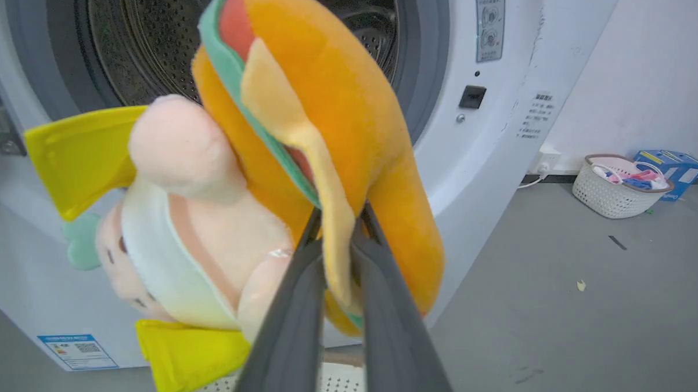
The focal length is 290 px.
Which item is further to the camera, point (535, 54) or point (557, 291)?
point (557, 291)

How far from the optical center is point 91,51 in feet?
0.771

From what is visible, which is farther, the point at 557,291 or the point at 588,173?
the point at 588,173

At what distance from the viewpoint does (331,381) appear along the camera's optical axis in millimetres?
403

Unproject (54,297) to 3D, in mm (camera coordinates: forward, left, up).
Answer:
(311, 339, -118)

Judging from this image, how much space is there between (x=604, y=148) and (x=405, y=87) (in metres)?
1.264

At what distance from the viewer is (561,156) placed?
42.22 inches

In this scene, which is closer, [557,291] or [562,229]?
[557,291]

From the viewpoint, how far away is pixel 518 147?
299mm

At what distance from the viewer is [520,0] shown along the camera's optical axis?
0.730ft

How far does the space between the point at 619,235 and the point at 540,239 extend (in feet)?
1.120

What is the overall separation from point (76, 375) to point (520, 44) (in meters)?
0.754

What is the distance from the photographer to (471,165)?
1.028 ft

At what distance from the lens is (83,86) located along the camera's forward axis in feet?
0.735

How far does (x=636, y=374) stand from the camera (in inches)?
22.11

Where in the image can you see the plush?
[340,118]

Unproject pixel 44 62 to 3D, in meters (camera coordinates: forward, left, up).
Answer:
(0.191, 0.225, 0.099)

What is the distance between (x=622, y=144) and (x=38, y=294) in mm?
1692
